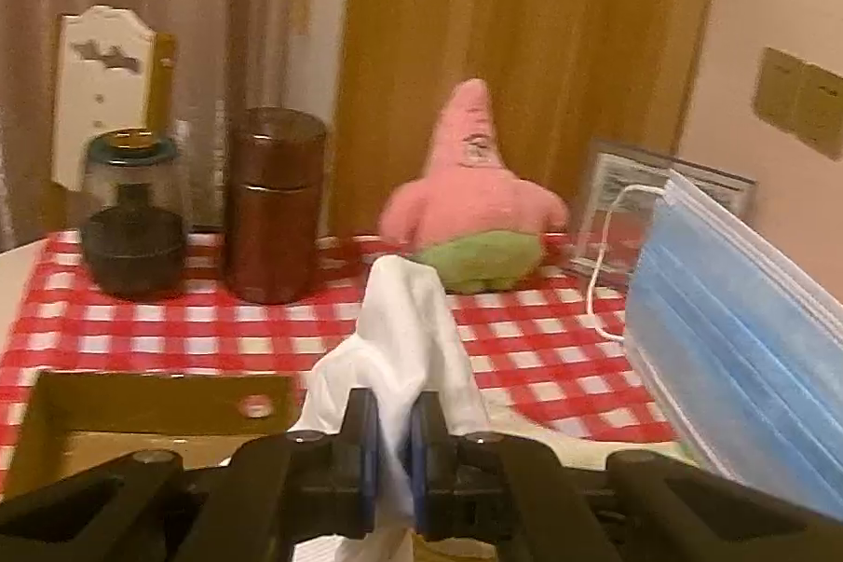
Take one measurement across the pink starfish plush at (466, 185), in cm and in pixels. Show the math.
True size ≈ 16.1 cm
Endpoints: (427, 158), (539, 235)
Size in pixels = √((539 − 427)² + (235 − 158)²) = 136 px
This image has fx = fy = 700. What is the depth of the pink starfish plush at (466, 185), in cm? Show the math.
Distance from the camera = focal length × true size ÷ size in pixels = 700 × 16.1 ÷ 136 = 82.9 cm
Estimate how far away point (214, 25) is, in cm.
151.6
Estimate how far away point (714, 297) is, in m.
0.240
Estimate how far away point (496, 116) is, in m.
0.880
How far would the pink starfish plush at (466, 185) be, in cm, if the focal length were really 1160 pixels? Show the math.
Distance from the camera = focal length × true size ÷ size in pixels = 1160 × 16.1 ÷ 136 = 137.3 cm
